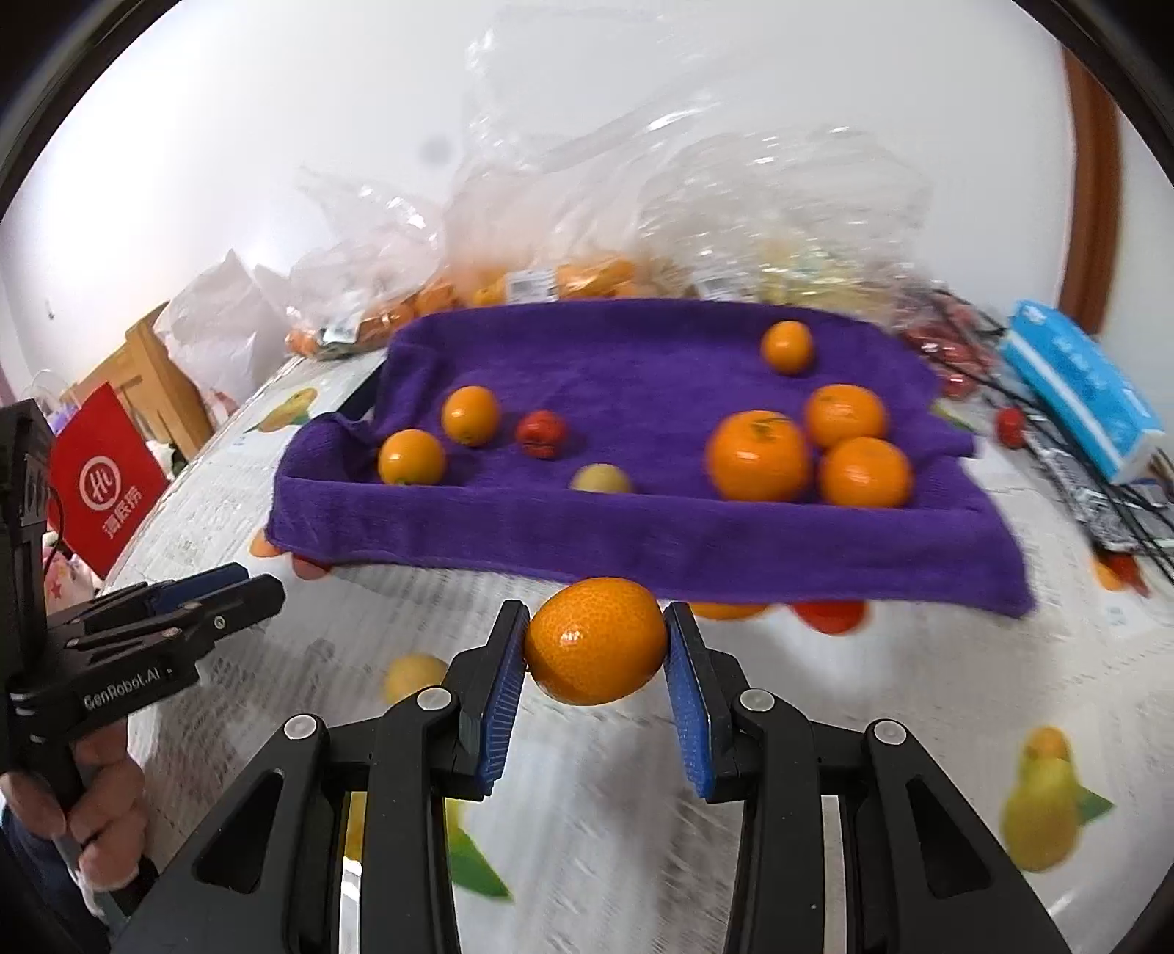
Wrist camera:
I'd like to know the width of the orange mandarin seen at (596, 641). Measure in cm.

3.5 cm

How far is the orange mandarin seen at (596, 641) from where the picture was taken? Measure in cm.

10.1 cm

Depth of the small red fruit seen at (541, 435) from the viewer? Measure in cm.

21.9 cm

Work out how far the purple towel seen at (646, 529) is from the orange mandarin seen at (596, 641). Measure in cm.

6.3 cm

